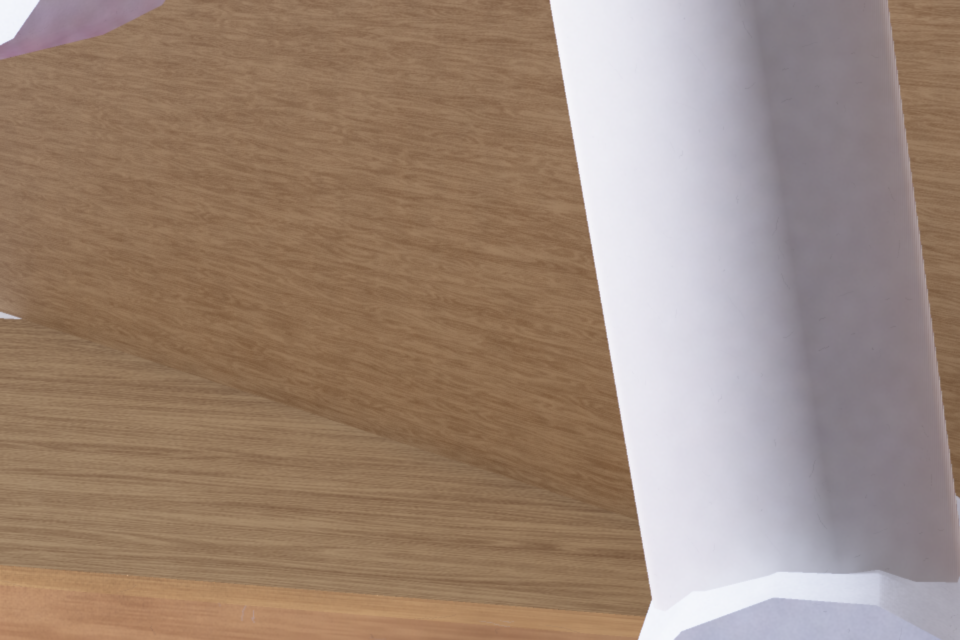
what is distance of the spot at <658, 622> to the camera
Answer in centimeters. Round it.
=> 49 cm.
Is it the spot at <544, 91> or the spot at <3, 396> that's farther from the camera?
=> The spot at <3, 396>.
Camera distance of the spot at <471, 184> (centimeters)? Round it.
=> 381 cm.
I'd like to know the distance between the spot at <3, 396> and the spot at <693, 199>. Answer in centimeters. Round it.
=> 419 cm.
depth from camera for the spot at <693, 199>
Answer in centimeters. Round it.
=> 45 cm.
